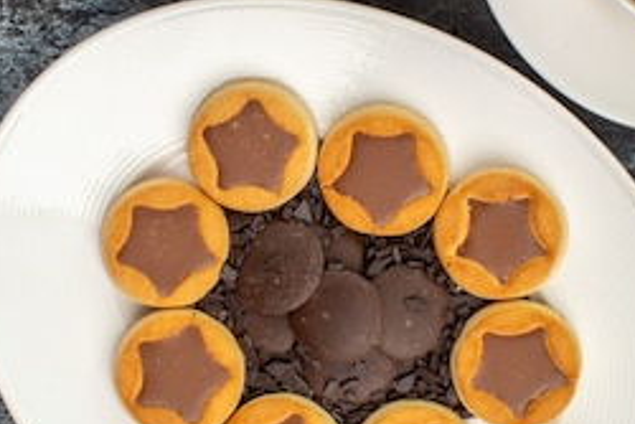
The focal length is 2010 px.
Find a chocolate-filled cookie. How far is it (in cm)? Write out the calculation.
Pixel: (252, 145)
Endpoints: (214, 199), (288, 90)
Size in pixels = √((288 − 214)² + (199 − 90)²) = 132 px
Real size ≈ 4.6 cm
Distance = focal length × real size / size in pixels = 2010 × 4.6 / 132 = 70.0 cm
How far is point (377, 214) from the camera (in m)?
0.703
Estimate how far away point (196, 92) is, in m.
0.711
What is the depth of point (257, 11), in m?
0.695
